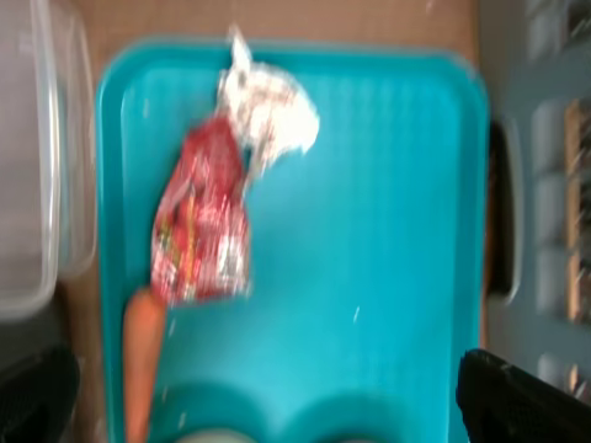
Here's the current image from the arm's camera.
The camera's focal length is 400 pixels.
1. Estimate the distance from the camera to pixel [405, 250]. Measure in centimetres.
34.5 cm.
2. Could you work out the distance between pixel [309, 73] and pixel [499, 233] (centimetres)?
21.6 cm.
3. What's the depth to pixel [241, 134] (centimetres)?
28.0 cm.
4. Work out whether pixel [499, 233] or pixel [89, 203] is the more distant one.
Pixel [499, 233].
5. Pixel [83, 108] is how far from the camera (centimetres)?
27.6 cm.
6. Give me the range from the camera to pixel [26, 353]. Measure in centimetres.
27.3 cm.
